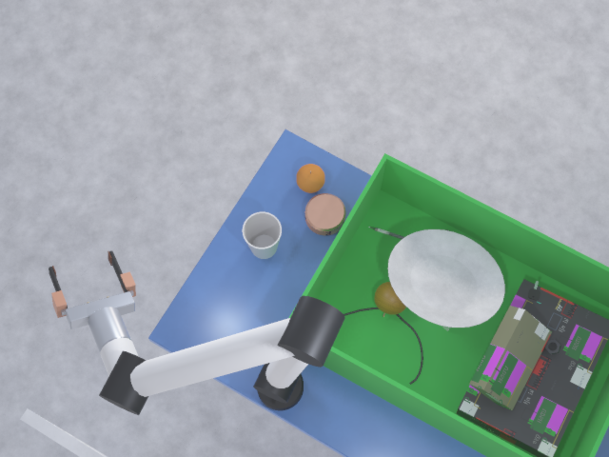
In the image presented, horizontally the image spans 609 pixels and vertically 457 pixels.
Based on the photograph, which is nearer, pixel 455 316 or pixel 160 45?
pixel 455 316

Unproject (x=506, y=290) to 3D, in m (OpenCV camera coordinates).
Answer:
(0.416, 0.128, 2.027)

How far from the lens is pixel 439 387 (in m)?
1.961

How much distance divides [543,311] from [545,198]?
105.1cm

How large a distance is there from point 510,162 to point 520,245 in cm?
105.3

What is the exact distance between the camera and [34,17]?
3.149 metres

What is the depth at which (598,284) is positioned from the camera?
1.941 metres

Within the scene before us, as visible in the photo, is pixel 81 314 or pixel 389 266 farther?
pixel 389 266

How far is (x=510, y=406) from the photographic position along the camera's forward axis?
1856 millimetres

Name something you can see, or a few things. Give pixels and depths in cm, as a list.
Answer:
- plate (446, 278): 192.0 cm
- box (510, 357): 183.7 cm

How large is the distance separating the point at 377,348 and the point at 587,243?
3.794ft

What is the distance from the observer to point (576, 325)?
1.938 metres

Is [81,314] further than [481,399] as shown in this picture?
No

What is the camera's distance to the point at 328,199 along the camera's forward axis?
205.9cm

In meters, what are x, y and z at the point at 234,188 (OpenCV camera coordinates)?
(-0.210, -0.121, 2.954)

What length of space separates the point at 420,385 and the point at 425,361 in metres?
0.050

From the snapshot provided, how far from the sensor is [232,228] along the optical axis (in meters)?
2.076

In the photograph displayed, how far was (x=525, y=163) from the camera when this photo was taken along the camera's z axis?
2.981m
